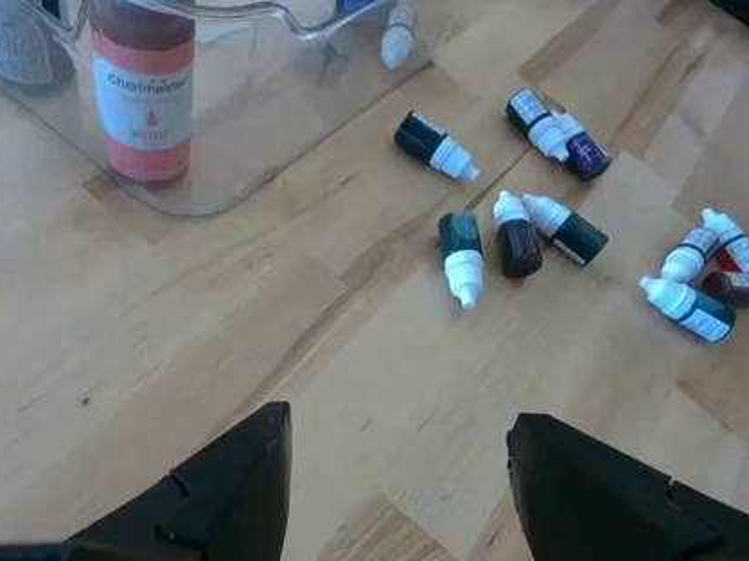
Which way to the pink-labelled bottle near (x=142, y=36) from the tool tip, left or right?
left
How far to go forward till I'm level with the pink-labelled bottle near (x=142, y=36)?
4.8 inches
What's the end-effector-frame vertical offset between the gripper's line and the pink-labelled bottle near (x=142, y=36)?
3.2 inches up
